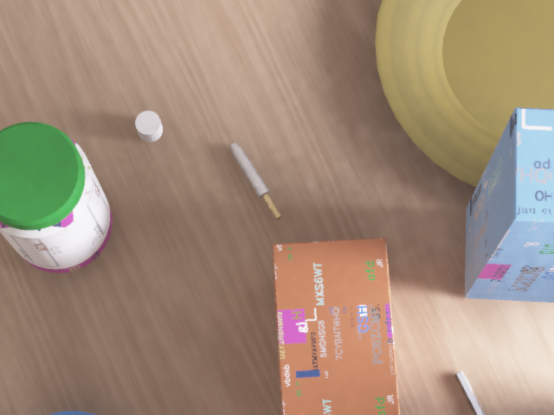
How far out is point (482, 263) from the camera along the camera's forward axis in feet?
2.543

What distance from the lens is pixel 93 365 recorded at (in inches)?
33.29

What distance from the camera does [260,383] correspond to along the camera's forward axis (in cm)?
84.2

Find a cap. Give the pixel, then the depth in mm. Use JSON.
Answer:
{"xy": [149, 126], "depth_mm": 868}

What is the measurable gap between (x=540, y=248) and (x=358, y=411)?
0.447 ft

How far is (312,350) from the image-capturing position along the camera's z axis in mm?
771

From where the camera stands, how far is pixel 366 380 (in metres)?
0.767

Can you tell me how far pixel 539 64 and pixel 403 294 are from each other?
17.4cm

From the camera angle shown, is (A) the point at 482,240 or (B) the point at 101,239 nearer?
(A) the point at 482,240

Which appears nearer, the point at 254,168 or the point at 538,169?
the point at 538,169

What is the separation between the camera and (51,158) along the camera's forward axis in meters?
0.755

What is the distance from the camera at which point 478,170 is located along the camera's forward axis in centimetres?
85.7

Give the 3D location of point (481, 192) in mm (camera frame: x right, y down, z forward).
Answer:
(117, -9, 794)

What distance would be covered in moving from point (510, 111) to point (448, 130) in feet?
0.144

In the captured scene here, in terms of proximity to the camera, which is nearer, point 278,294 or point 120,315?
point 278,294

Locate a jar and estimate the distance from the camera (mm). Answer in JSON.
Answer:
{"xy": [50, 199], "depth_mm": 749}

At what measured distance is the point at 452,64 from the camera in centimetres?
88.9

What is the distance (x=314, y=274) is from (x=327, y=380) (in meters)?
0.060

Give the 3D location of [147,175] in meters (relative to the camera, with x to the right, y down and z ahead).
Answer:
(-0.082, -0.020, 0.876)
